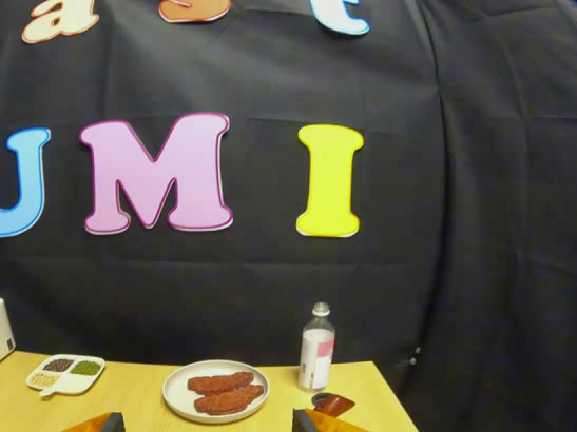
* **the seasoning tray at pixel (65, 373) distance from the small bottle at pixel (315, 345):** 53 centimeters
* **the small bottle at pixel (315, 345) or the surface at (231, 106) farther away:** the surface at (231, 106)
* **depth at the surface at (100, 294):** 71 centimeters
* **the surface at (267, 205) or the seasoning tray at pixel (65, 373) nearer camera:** the seasoning tray at pixel (65, 373)
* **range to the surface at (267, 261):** 81 centimeters
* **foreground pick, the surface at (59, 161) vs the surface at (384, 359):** the surface at (59, 161)
